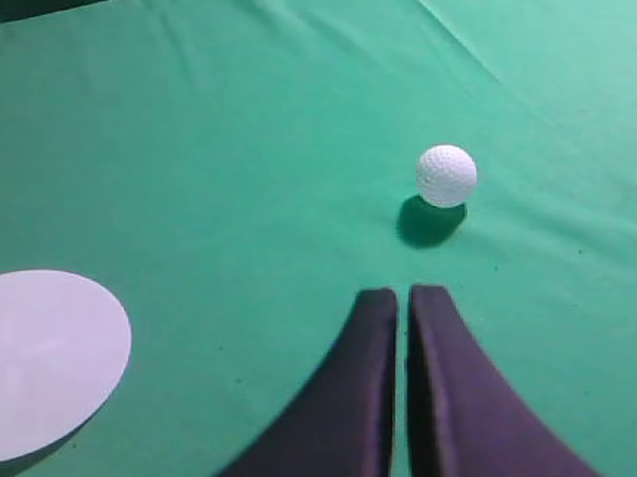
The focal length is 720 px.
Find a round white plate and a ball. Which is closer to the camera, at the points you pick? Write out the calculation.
Round white plate: pixel (24, 349), depth ≈ 38.3 cm
Ball: pixel (446, 172), depth ≈ 43.5 cm
Comparison: 38.3 < 43.5
Closer to the camera: round white plate
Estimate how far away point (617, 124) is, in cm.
52.3
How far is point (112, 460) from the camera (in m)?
0.343
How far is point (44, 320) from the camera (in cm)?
39.8
